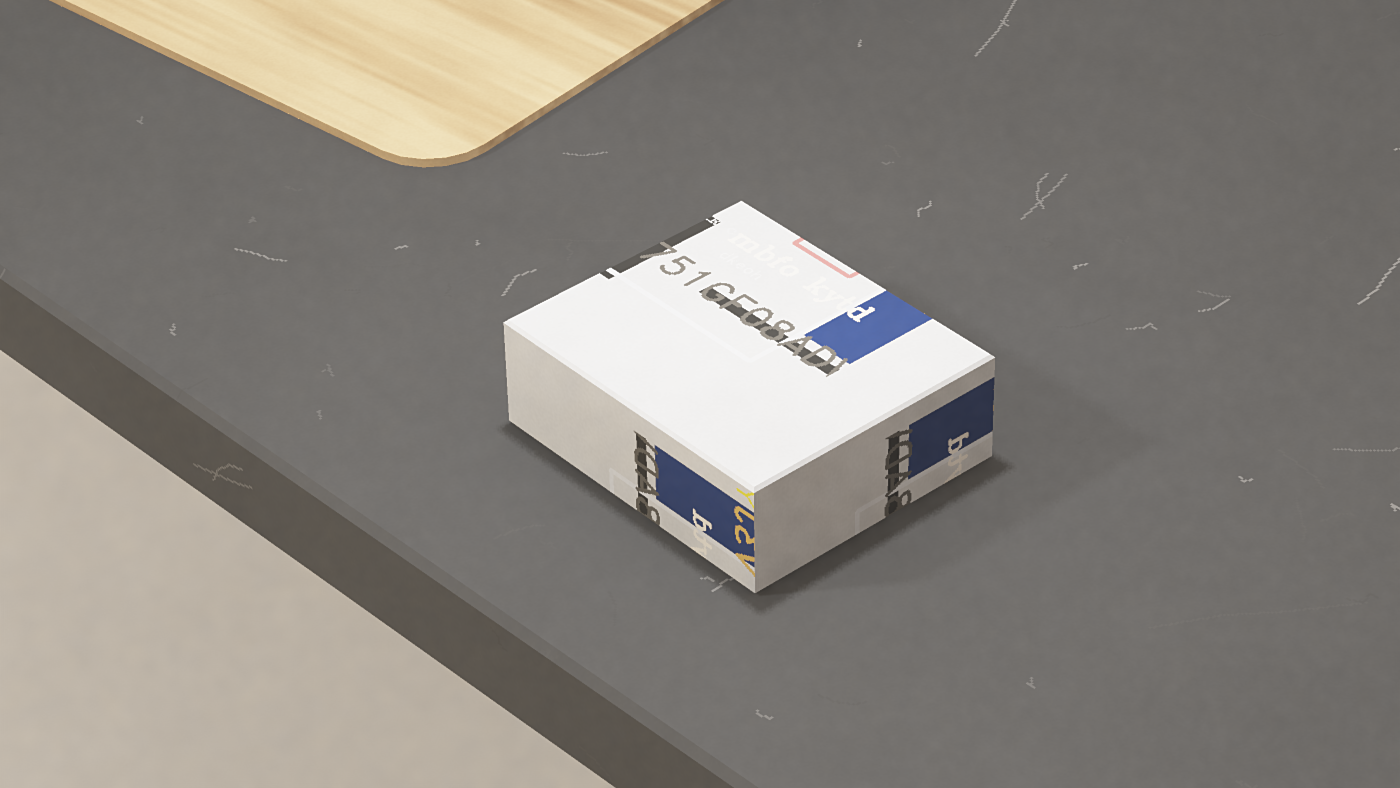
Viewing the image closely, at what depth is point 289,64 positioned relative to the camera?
1014 mm

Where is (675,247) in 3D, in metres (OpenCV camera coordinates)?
(-0.006, -0.033, 0.900)

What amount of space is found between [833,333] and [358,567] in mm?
116

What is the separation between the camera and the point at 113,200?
97.0cm

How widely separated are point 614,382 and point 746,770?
0.101m

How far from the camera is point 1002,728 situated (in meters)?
0.810

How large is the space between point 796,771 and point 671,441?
0.273 feet

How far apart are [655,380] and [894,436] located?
5.3 cm

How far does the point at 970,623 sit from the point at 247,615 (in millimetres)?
1026

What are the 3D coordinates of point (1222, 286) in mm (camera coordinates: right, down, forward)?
(122, -25, 933)

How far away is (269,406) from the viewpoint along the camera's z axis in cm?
90.2

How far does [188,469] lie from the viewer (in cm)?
91.8

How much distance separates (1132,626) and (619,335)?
130 millimetres

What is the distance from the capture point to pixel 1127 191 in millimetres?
966

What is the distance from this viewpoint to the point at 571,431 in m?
0.876

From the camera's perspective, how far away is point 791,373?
86.1cm

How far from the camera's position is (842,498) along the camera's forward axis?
33.49 inches

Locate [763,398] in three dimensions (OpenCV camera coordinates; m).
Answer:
(0.014, 0.001, 0.854)
